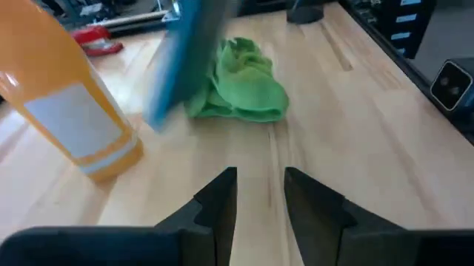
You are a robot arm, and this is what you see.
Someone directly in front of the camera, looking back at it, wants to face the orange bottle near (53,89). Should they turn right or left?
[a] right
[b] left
a
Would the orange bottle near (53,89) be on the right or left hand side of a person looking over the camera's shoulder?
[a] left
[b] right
a
